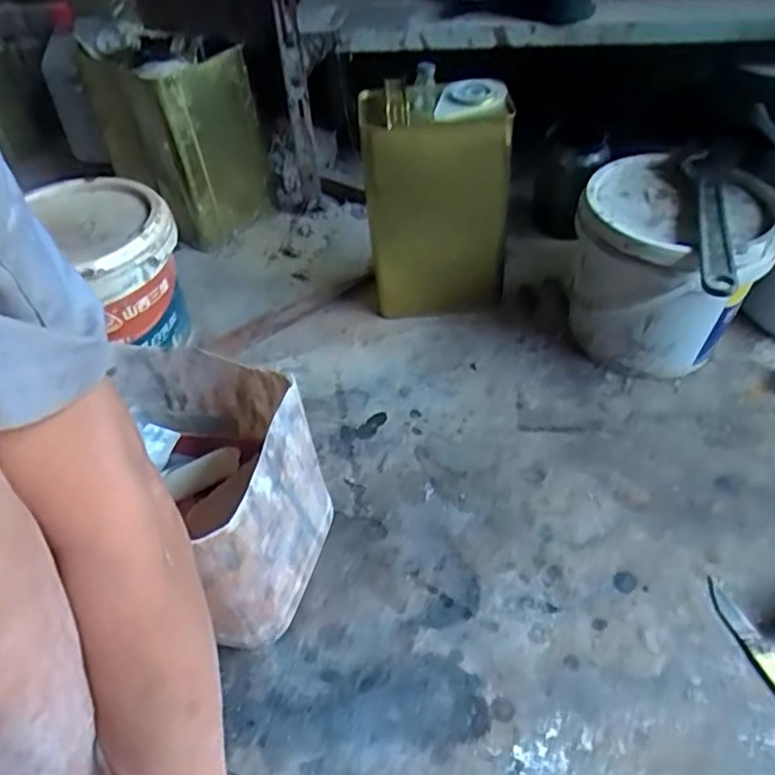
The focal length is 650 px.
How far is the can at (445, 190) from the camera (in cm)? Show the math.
Opposite edges: (430, 62), (451, 312)
True size ≈ 31.4 cm
Size in the image = √((451 - 430)² + (312 - 62)²) = 251 px
Depth = focal length · true size / size in the image = 650 · 31.4 / 251 = 81.3 cm
